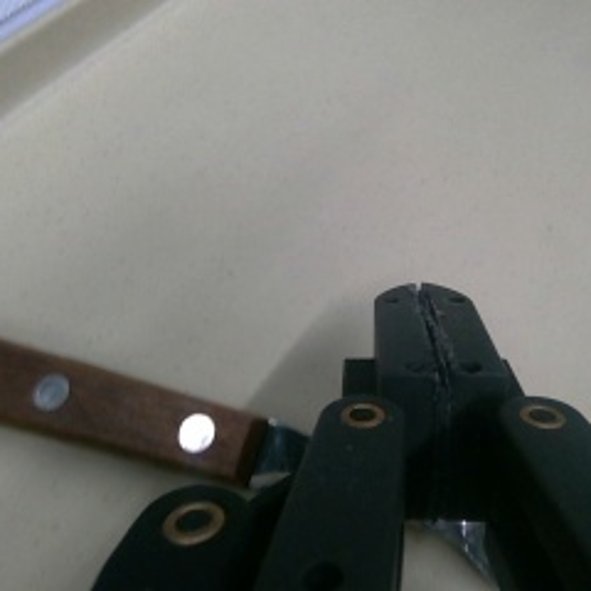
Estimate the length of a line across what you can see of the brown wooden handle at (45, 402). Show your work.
True size ~ 1.4 cm
Edge pixels: (38, 429), (59, 359)
Size in pixels = sqrt((59 - 38)**2 + (429 - 359)**2) = 73 px
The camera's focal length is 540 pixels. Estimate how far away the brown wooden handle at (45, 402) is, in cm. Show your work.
Distance from the camera = focal length * true size / size in pixels = 540 * 1.4 / 73 = 10.4 cm
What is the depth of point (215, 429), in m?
0.094
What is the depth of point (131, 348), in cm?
11.5
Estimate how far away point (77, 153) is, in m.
0.131
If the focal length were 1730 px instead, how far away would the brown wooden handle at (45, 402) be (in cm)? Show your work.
Distance from the camera = focal length * true size / size in pixels = 1730 * 1.4 / 73 = 33.2 cm
